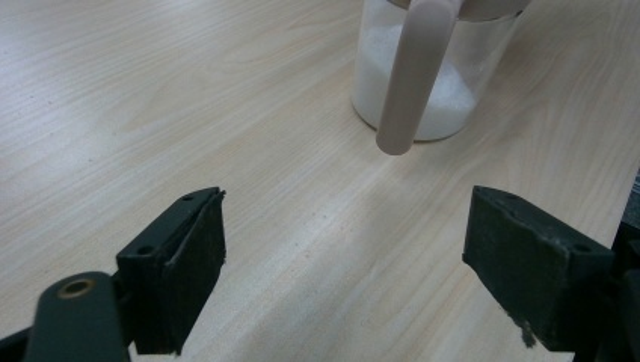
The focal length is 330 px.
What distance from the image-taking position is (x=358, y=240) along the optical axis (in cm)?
15.8

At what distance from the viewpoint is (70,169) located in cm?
17.5

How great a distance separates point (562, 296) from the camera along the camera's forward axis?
0.062 m

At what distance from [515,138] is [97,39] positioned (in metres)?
0.315

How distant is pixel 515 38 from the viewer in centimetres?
28.6

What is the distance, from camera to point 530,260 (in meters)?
0.070

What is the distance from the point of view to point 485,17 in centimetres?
13.7

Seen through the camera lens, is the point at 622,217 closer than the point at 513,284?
No

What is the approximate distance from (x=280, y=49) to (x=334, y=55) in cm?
4.3

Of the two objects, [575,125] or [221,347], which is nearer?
[221,347]

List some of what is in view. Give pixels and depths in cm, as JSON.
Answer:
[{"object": "beige clasp", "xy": [412, 76], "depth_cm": 13.1}, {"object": "jar", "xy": [453, 91], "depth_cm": 17.2}]

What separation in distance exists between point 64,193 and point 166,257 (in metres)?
0.141

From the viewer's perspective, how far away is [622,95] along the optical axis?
24.0 centimetres

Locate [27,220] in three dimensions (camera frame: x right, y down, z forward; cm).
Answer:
(-14.0, 1.9, 15.5)

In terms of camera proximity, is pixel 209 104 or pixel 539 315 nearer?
pixel 539 315

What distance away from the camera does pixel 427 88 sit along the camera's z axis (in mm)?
134

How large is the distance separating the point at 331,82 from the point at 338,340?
170 millimetres

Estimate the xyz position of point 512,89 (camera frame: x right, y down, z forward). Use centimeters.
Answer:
(14.1, -6.7, 23.9)
